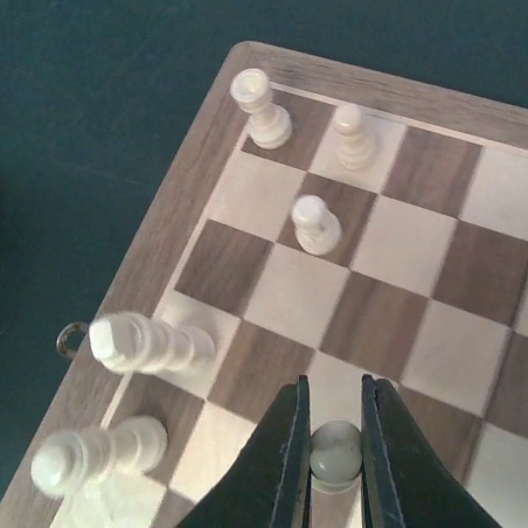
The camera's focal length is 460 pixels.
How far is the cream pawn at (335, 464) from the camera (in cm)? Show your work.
Real span ≈ 1.3 cm
Edge pixels: (335, 421), (335, 493)
Apparent span = 493 − 421 = 72 px
Distance from the camera = focal length × real span ÷ apparent span = 460 × 1.3 ÷ 72 = 8.3 cm
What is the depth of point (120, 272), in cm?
17.8
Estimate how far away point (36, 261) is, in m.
0.212
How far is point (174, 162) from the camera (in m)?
0.188
